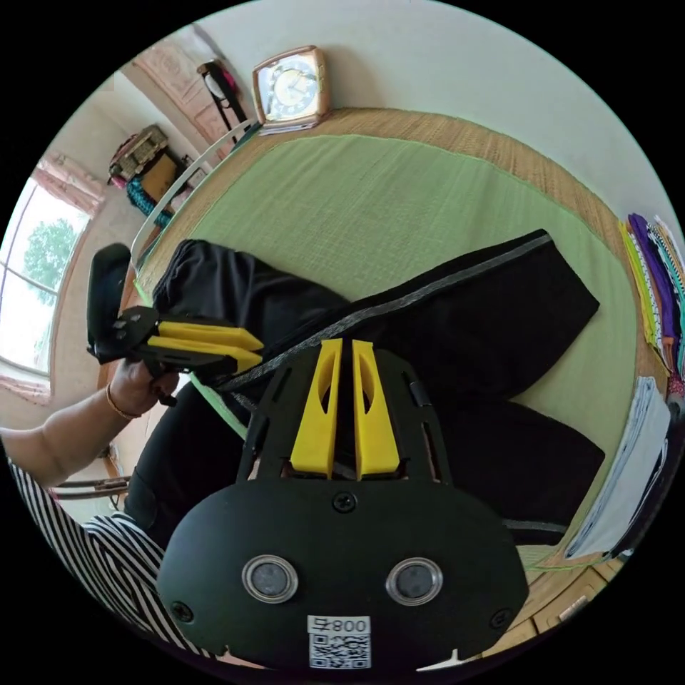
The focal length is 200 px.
Q: Tell me how far into the scene the spot at pixel (197, 297) sits, measured from the camera. Answer in cm.
A: That's 30.0cm.
Q: How far from the camera would you say the spot at pixel (484, 485) is in cm?
A: It's roughly 16.4cm from the lens.
Q: The spot at pixel (211, 298): less than 20cm from camera? (yes/no)
A: No.
Q: Is the spot at pixel (314, 188) less than 53cm away from where the picture was taken? (yes/no)
A: Yes.
